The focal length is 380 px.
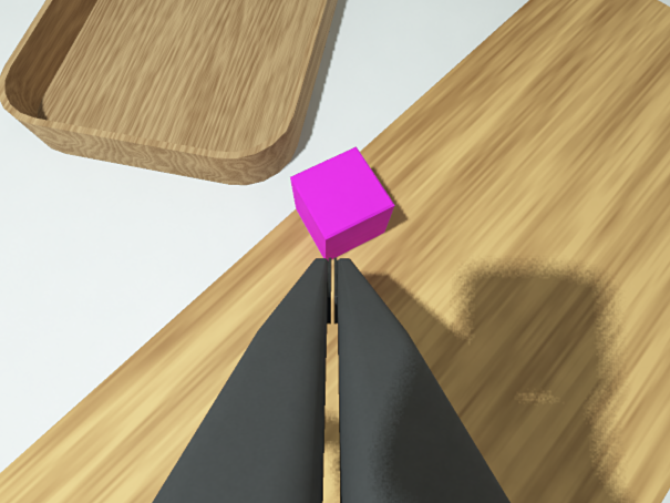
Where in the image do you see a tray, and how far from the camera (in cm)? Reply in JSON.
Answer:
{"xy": [173, 73], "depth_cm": 24.0}

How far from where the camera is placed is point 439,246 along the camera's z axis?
0.20 meters

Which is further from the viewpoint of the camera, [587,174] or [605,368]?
[587,174]

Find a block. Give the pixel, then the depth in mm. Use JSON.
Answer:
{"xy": [341, 203], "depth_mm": 173}

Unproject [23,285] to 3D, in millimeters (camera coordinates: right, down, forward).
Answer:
(-164, 18, 196)

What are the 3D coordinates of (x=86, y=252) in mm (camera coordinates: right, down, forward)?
(-135, 0, 203)

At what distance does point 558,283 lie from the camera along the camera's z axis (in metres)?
0.20

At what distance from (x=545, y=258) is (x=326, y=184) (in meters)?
0.12

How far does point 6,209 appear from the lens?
210mm

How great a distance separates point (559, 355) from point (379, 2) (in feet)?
0.83

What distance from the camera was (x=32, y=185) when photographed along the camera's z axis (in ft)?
0.71

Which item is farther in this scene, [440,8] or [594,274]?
[440,8]

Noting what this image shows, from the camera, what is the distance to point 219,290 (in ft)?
0.64

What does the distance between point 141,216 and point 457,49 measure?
228 mm

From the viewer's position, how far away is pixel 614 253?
206mm

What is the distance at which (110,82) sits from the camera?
0.776 feet

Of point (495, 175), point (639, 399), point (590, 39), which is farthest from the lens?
point (590, 39)

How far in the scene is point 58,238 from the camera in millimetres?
205

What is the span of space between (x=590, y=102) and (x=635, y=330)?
14.1cm
